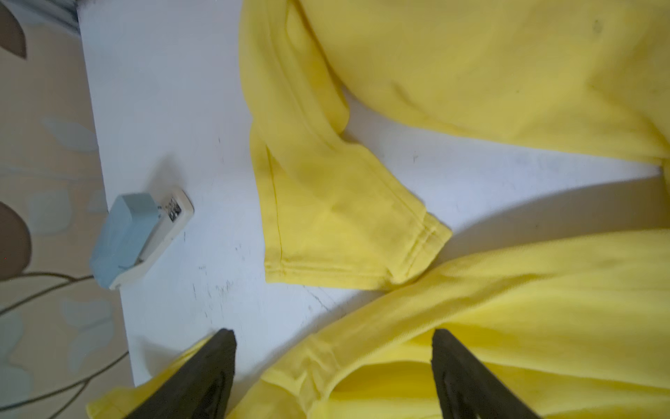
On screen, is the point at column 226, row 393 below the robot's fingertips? Yes.
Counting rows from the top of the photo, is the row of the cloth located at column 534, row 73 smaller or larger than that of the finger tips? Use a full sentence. The row number is smaller for the cloth located at column 534, row 73.
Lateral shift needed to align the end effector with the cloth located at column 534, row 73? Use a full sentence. The arm's lateral step to align the jaws with the cloth located at column 534, row 73 is 5.3 inches to the right.
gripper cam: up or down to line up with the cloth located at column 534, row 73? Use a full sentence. For the jaws to point directly at the cloth located at column 534, row 73, the camera frame direction is up.
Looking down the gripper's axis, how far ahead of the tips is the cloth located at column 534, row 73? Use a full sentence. The axial distance from the jaws to the cloth located at column 534, row 73 is 4.5 inches.
